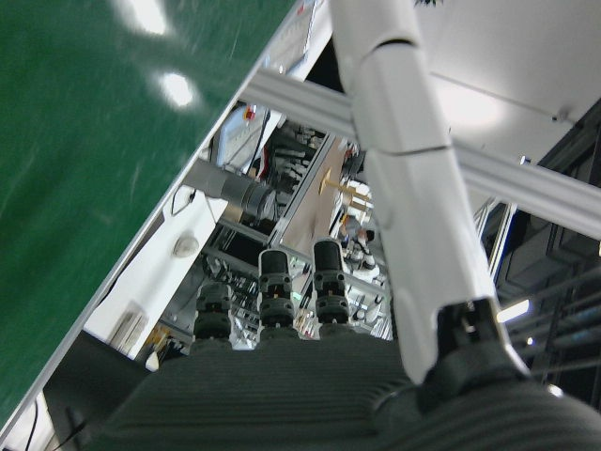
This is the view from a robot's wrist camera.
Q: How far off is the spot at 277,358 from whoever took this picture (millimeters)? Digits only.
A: 127
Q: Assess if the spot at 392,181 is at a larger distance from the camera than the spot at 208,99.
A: no
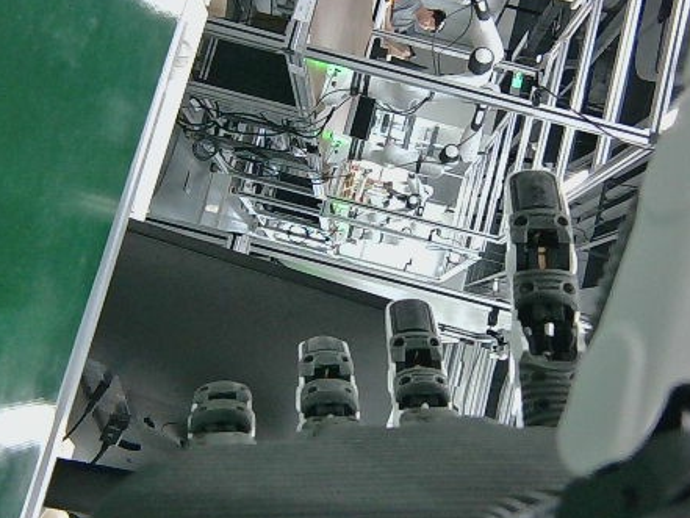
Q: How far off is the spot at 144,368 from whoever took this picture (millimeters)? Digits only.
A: 610
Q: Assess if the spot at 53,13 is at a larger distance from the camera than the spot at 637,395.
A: yes
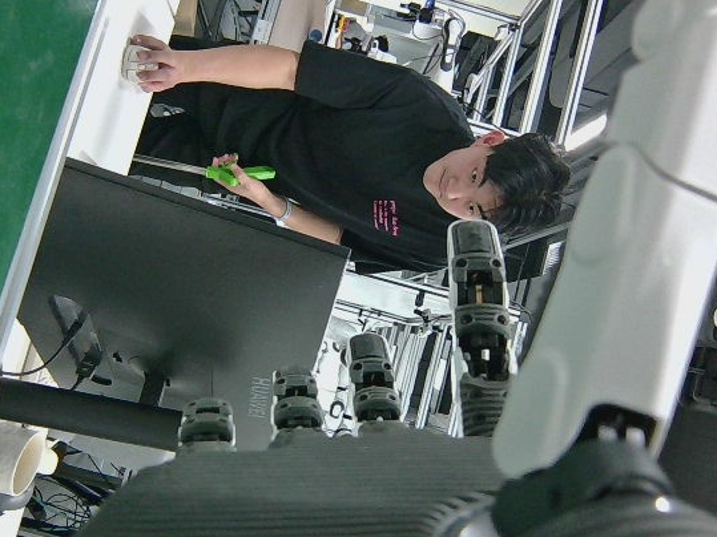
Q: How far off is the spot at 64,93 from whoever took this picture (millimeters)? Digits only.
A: 231
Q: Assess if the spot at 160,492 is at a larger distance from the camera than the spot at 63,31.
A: no
